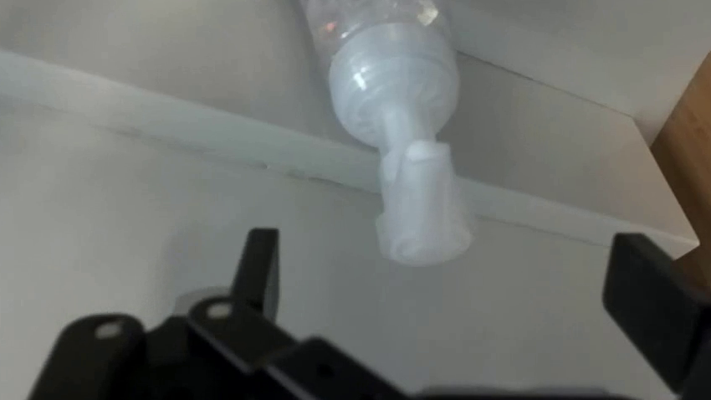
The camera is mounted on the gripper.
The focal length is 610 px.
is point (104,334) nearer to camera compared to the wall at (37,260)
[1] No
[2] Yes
[2] Yes
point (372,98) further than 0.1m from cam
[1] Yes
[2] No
[1] Yes
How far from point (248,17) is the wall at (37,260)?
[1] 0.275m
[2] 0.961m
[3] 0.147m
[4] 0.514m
[3] 0.147m
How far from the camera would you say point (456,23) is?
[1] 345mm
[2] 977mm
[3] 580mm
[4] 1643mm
[1] 345mm
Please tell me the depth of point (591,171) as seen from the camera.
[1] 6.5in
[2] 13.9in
[2] 13.9in
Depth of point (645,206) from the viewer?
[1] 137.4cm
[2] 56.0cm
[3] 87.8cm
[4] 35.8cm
[4] 35.8cm
